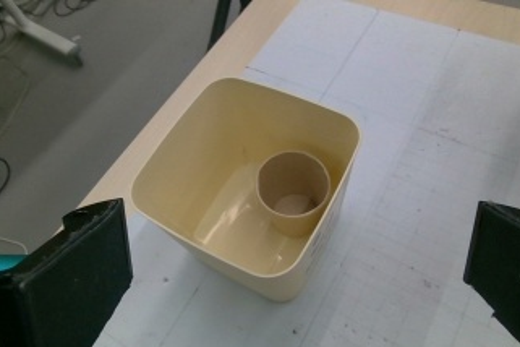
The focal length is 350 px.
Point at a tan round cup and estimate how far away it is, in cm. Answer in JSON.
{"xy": [292, 185], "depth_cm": 40.2}
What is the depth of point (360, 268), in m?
0.379
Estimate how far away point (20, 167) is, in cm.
133.1
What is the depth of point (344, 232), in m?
0.400
